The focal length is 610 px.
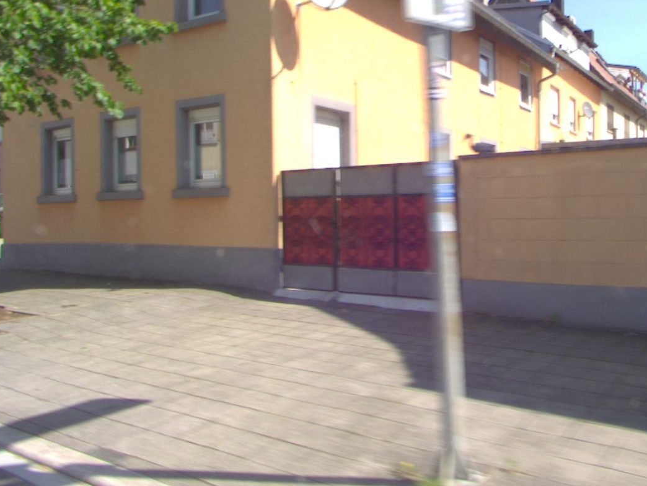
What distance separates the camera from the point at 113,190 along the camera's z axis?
41.6 ft

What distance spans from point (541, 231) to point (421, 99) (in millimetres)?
7087

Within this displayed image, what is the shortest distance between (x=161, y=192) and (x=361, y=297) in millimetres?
4697

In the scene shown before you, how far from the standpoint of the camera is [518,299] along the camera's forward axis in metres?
7.21

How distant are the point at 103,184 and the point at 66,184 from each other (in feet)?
6.50

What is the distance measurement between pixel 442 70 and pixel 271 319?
522 cm

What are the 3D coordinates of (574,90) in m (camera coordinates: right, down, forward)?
(9.92, -5.80, 22.86)

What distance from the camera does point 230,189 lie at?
34.3 ft

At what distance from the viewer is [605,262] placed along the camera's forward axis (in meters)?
6.49

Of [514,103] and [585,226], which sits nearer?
[585,226]

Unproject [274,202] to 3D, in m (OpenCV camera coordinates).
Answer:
(-0.77, -0.63, 9.90)

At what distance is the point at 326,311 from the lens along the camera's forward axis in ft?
26.7

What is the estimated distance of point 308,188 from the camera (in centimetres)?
957

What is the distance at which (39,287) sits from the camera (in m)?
11.0

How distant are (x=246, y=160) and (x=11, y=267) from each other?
727 cm

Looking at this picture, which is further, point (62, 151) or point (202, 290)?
point (62, 151)

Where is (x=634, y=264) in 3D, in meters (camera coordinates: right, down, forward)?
(3.40, 0.24, 6.29)

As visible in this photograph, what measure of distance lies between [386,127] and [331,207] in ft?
11.9

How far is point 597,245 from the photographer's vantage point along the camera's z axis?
21.5 feet

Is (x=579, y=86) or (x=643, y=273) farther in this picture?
(x=579, y=86)

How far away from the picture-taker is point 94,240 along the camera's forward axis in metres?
13.0

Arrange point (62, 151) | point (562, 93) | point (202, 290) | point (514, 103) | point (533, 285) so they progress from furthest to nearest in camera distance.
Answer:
point (562, 93) → point (514, 103) → point (62, 151) → point (202, 290) → point (533, 285)

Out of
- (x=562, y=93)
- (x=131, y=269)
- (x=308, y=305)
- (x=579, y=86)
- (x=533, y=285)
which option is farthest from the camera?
(x=579, y=86)
